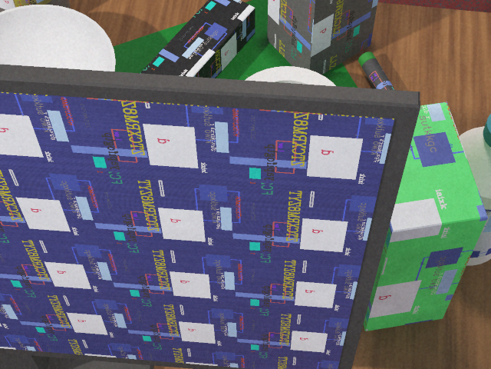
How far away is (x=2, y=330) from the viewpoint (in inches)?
23.58

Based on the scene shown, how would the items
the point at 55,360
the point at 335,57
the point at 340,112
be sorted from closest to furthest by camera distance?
the point at 340,112
the point at 55,360
the point at 335,57

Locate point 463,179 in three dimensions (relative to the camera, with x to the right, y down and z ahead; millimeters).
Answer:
(148, -3, 613)

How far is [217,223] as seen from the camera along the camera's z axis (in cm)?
44.7

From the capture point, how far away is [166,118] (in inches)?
14.70

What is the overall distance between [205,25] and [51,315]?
0.38m

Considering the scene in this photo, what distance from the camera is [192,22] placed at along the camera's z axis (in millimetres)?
862

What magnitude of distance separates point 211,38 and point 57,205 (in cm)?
43.6

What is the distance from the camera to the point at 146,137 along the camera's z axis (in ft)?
1.27

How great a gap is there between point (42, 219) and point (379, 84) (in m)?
0.47

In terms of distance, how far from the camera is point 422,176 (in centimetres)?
61.5

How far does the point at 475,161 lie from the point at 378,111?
335mm

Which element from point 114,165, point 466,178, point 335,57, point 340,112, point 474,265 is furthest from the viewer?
point 335,57

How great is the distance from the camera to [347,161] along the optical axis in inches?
15.31

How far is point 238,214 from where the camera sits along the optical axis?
437 mm

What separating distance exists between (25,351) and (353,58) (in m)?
0.44

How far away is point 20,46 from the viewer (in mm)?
874

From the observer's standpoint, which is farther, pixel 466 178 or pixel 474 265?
pixel 474 265

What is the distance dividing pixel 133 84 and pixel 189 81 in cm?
2.2

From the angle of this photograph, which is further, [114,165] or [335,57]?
[335,57]

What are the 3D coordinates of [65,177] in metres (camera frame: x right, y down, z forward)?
(-0.084, -0.003, 0.422)

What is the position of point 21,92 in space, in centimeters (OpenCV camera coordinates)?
(-9.1, -3.7, 36.8)
